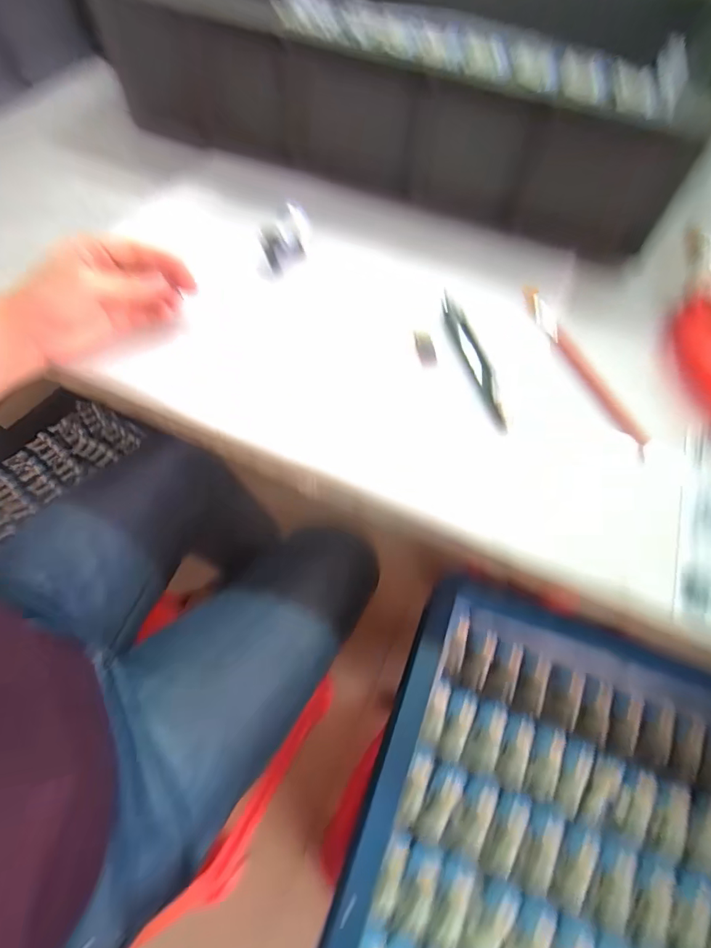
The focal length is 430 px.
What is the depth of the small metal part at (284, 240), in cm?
38.8
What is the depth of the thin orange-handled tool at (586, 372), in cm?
35.2
